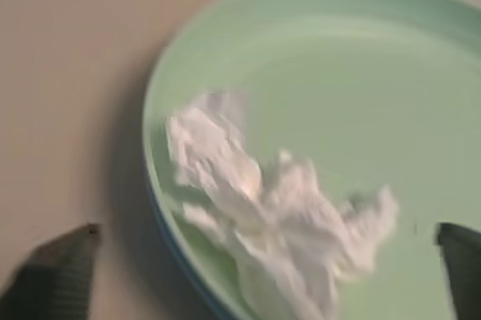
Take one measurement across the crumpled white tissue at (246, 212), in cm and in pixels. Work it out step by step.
Real size: about 7.4 cm
Endpoints: (175, 170), (357, 278)
Size in pixels = sqrt((357 - 175)^2 + (278 - 170)^2) = 212 px
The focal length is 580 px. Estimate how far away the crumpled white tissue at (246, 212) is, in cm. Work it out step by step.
Distance from the camera = focal length * real size / size in pixels = 580 * 7.4 / 212 = 20.2 cm
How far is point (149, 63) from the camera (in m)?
0.257
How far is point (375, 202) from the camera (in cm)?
21.7
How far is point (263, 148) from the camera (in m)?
0.227
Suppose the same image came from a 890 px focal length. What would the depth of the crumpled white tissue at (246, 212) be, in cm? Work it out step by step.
Distance from the camera = focal length * real size / size in pixels = 890 * 7.4 / 212 = 31.1 cm
